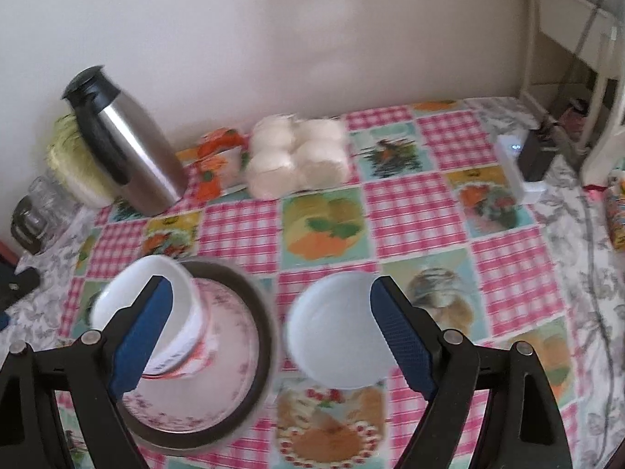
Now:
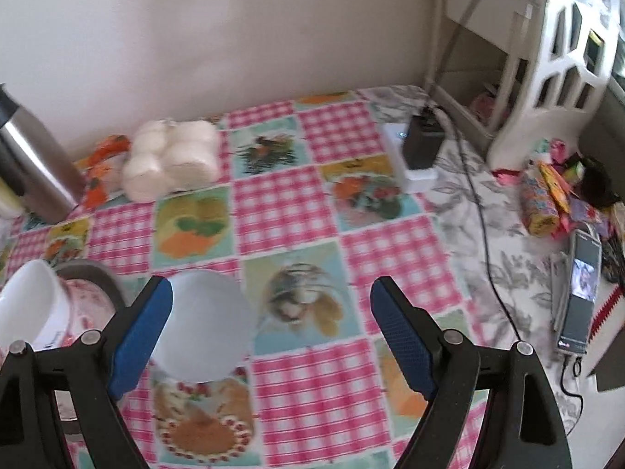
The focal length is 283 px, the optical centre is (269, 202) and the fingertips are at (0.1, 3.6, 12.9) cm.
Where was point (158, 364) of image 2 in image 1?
[302, 369]
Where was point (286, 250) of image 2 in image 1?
[422, 254]
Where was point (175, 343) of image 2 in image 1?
[318, 347]
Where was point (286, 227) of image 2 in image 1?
[421, 232]
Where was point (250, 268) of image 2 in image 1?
[389, 271]
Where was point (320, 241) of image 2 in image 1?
[452, 247]
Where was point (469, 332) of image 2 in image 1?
[568, 338]
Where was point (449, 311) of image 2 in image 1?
[556, 317]
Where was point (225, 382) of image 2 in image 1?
[363, 388]
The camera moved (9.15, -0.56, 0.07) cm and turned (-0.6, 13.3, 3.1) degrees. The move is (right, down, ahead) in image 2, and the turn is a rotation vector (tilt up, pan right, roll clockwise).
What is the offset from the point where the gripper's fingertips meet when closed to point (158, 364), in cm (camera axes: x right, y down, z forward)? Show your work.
Same point in image 1: (302, 369)
Lens distortion: too large to triangulate
Estimated depth ≈ 21.3 cm
Right of the camera ≈ -10.2 cm
Down from the camera ≈ 14.8 cm
Offset = (right, down, depth) - fingertips = (-10.2, 14.8, 21.3) - (0.1, 3.6, 12.9) = (-10.3, 11.2, 8.4) cm
Between the fingers? no
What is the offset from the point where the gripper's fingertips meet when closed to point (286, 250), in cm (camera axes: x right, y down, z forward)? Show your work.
Same point in image 1: (422, 254)
Lens distortion: too large to triangulate
Estimated depth ≈ 32.8 cm
Right of the camera = (x - centre x) × depth / focal length = (286 - 269) × 32.8 / 283 = 2.0 cm
Down from the camera = (y - centre y) × depth / focal length = (250 - 202) × 32.8 / 283 = 5.6 cm
Offset = (right, down, depth) - fingertips = (2.0, 5.6, 32.8) - (0.1, 3.6, 12.9) = (1.9, 2.0, 19.9) cm
Between the fingers? no
